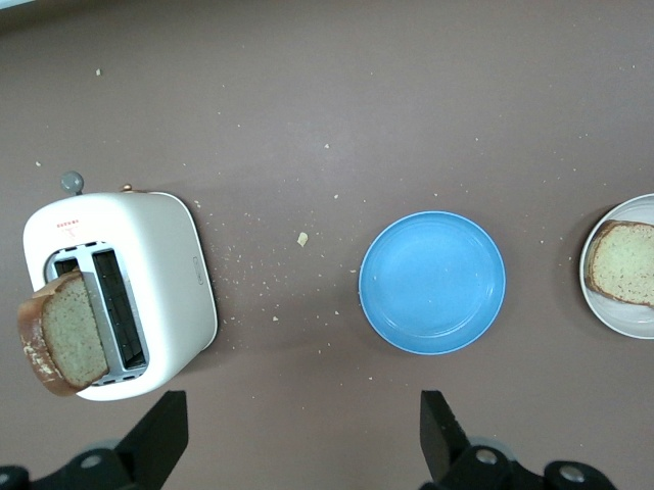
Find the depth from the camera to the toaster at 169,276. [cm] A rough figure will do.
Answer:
Roughly 44 centimeters
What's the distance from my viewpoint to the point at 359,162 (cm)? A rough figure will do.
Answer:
Roughly 54 centimeters
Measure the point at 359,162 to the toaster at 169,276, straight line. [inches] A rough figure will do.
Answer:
Roughly 11 inches
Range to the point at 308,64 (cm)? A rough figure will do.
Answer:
Roughly 53 centimeters
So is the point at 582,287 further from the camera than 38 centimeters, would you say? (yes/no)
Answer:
Yes
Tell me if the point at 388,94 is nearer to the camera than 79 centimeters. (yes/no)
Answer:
Yes
